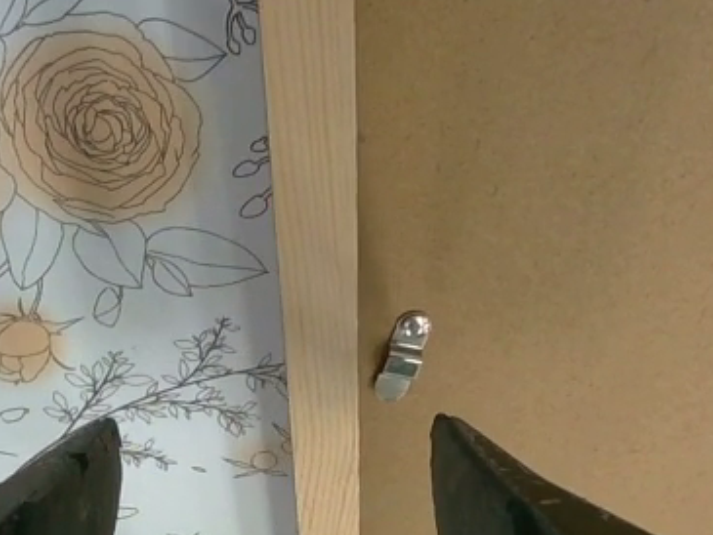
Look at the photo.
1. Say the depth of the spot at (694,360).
approximately 18.6 centimetres
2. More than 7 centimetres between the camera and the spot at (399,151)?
yes
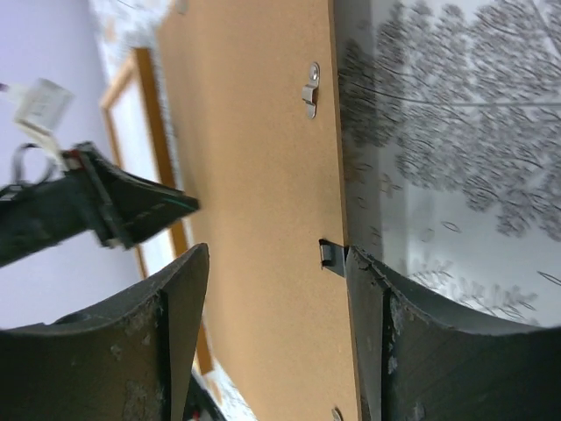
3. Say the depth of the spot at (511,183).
approximately 11.5 centimetres
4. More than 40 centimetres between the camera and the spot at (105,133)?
yes
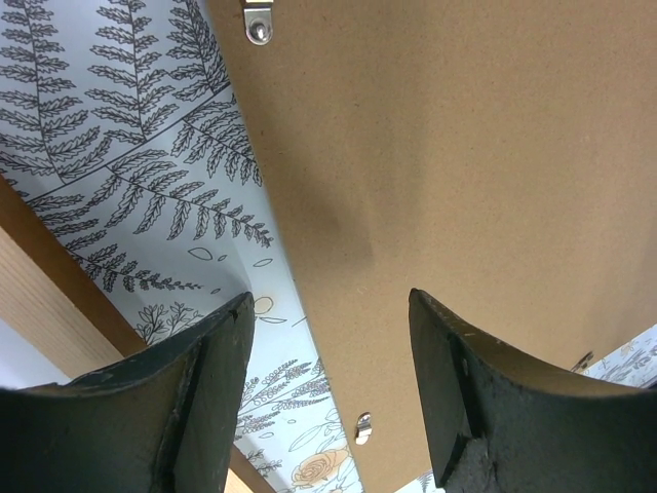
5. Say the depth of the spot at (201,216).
approximately 12.9 centimetres
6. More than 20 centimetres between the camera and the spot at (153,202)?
no
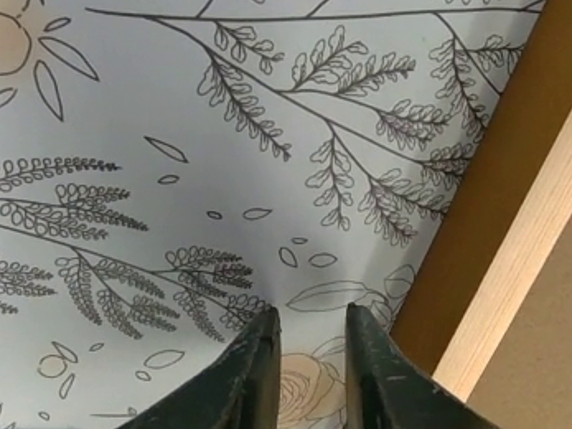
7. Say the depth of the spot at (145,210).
approximately 12.7 centimetres
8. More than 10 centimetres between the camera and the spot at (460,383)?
yes
